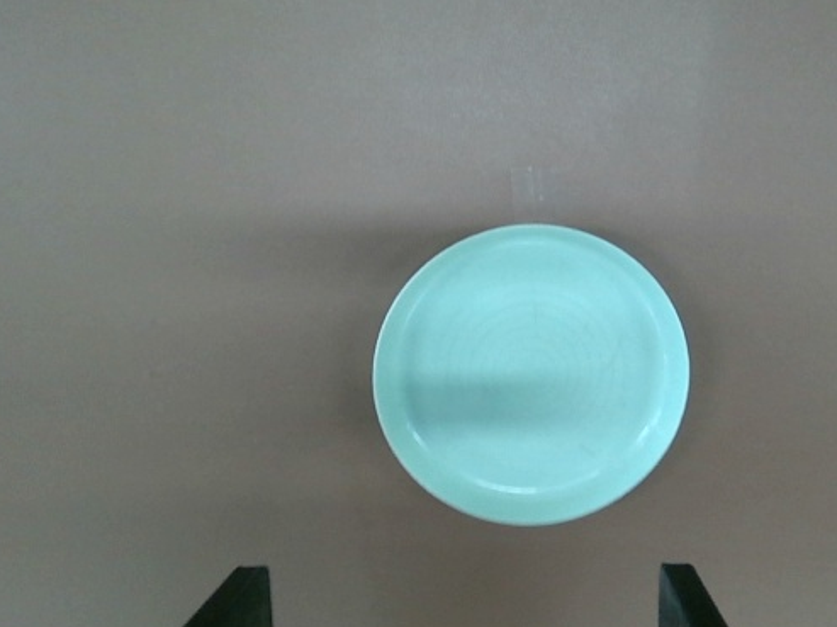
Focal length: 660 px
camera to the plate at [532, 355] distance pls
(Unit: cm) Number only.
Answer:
39.6
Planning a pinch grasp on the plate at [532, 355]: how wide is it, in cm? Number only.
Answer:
18.6
